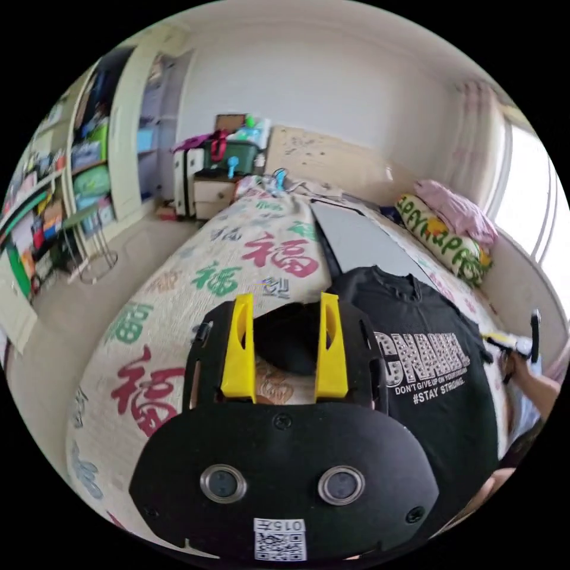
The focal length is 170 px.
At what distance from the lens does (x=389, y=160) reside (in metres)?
1.356

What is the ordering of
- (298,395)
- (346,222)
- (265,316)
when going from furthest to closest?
(346,222)
(265,316)
(298,395)

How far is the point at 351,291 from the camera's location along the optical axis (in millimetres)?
384

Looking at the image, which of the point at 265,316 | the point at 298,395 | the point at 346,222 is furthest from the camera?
the point at 346,222

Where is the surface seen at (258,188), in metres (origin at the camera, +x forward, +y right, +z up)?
(1.117, -0.228, 0.772)

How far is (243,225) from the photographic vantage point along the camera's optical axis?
1.918 feet

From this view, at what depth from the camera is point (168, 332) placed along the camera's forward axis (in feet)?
0.776

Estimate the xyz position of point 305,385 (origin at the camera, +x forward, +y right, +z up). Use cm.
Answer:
(22.4, 2.5, -14.1)

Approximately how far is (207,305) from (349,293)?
31.2cm

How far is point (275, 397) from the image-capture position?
20.4cm

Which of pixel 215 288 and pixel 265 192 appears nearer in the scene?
pixel 215 288

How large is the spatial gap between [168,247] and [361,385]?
66.21 inches

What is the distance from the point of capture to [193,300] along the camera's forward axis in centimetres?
29.9

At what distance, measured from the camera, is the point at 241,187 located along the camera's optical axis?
1141 millimetres

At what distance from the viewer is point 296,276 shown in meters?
0.416

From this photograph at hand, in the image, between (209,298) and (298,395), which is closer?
(298,395)

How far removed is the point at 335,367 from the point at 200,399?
6.1 cm

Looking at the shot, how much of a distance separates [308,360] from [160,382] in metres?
0.226

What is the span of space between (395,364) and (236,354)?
1.015 ft

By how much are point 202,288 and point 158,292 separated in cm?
10.0

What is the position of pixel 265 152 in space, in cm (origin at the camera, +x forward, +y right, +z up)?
(138.5, -24.0, 144.6)

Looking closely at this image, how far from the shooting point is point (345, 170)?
1490mm

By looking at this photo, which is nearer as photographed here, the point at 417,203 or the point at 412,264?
the point at 412,264
